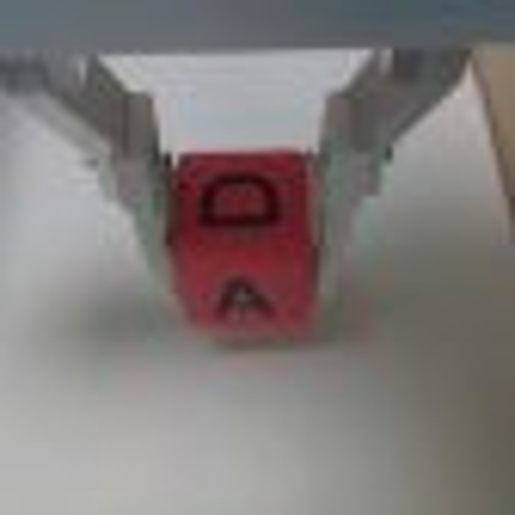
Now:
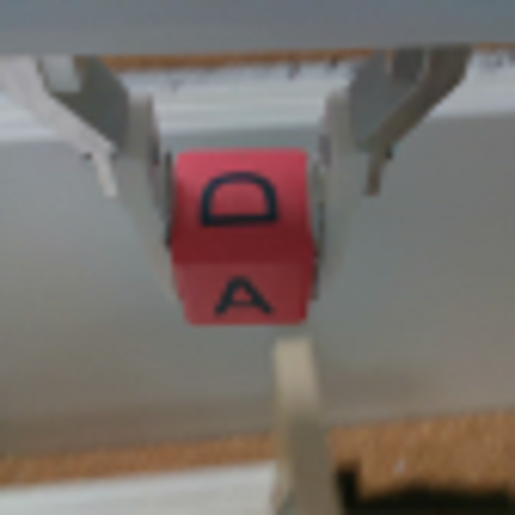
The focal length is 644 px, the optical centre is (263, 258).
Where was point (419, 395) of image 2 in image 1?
out of view
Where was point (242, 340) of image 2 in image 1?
out of view
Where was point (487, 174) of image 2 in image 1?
out of view
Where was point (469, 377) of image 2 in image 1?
out of view
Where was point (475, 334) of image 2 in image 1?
out of view
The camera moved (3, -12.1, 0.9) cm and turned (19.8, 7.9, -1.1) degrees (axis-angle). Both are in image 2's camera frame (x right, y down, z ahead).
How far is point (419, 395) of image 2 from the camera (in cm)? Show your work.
Same point in image 1: out of view, so can't triangulate
Depth by eye: about 47.0 cm
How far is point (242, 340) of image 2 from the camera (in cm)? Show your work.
Same point in image 1: out of view, so can't triangulate
Depth by eye: about 41.6 cm
